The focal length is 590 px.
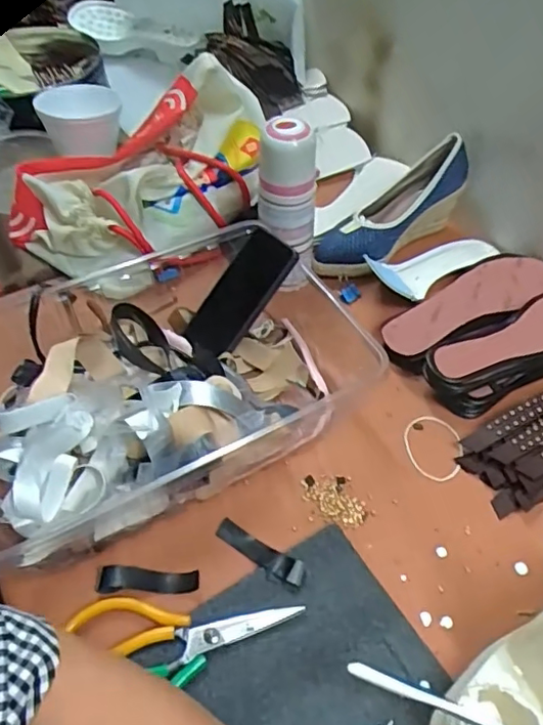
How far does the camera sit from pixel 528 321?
0.639m

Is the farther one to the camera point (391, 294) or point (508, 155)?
point (391, 294)

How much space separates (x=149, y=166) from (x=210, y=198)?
0.084 metres

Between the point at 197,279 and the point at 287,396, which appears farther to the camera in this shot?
the point at 197,279

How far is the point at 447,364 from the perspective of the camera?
0.613 m

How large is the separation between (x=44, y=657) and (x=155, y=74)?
3.478 feet

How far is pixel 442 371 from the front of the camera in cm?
61.1

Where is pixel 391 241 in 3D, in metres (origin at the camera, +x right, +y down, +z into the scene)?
(0.148, -0.150, 0.730)

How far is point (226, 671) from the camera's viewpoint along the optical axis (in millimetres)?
464

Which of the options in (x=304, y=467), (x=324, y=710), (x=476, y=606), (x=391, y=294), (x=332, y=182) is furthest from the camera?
(x=332, y=182)

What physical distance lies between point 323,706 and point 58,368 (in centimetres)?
35.3

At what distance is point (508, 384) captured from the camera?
61.9 cm

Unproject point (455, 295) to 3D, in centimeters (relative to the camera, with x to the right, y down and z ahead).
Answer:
(21.3, -7.8, 68.5)

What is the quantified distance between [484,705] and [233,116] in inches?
27.35

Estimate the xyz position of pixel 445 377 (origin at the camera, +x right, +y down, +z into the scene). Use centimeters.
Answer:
(17.8, 1.5, 60.8)

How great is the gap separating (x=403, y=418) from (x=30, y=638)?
1.368 feet

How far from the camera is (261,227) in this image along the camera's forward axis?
651 millimetres

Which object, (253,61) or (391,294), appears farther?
(253,61)

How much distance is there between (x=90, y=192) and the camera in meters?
0.713

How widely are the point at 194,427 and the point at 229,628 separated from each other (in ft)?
0.536

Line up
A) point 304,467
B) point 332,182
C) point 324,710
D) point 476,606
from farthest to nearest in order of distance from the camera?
point 332,182
point 304,467
point 476,606
point 324,710

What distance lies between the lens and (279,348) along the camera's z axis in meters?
0.645

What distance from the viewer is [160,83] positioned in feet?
3.629
